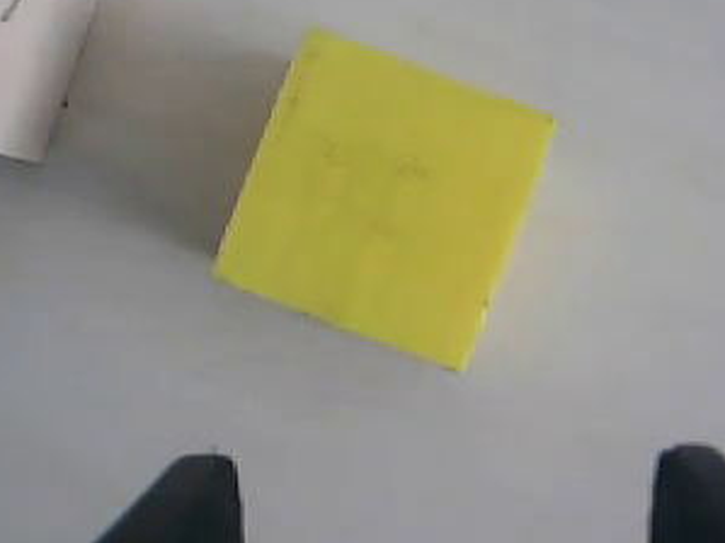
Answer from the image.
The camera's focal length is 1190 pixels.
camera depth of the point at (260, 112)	12.8in
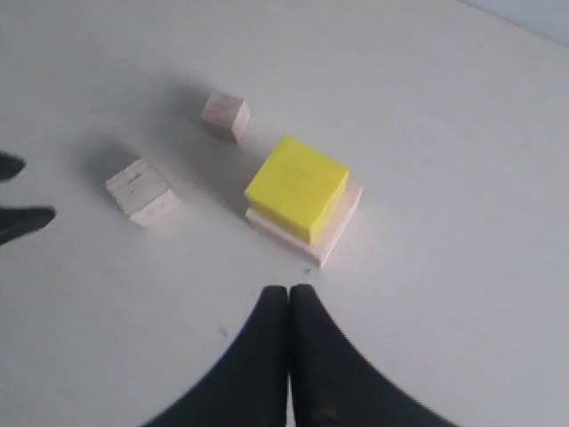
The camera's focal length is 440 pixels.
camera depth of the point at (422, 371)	16.5in
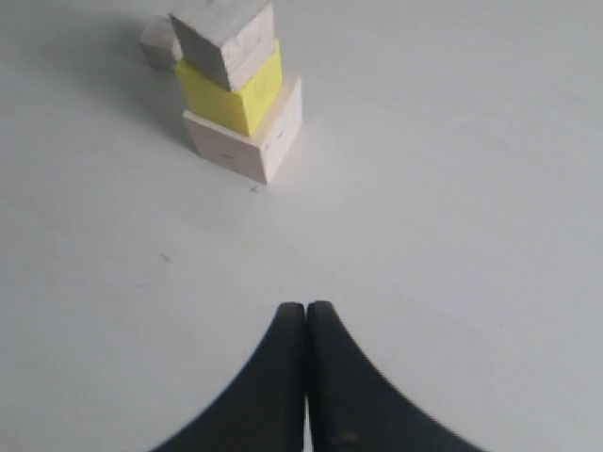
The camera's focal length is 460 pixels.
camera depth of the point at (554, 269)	16.9in
